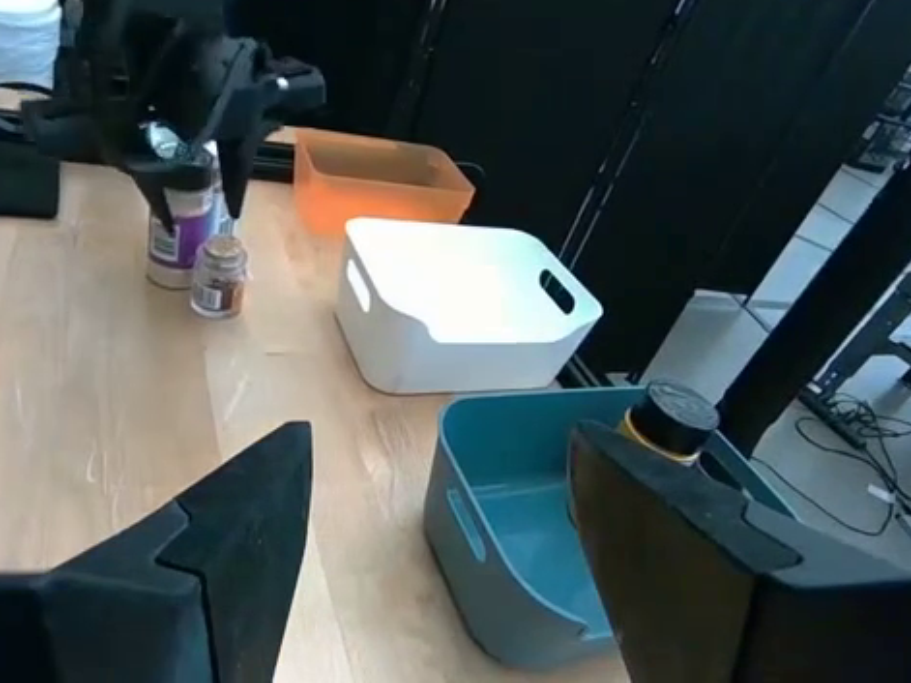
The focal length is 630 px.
Is it wrong to say that the dark lid at pixel (675, 418) sits left of the spice jar at pixel (219, 273) from the camera's point of view?
(a) yes
(b) no
=> (a) yes
Counting objects from the left edge of the photo, would the spice jar at pixel (219, 273) be counted before the dark lid at pixel (675, 418)?
(a) no
(b) yes
=> (b) yes
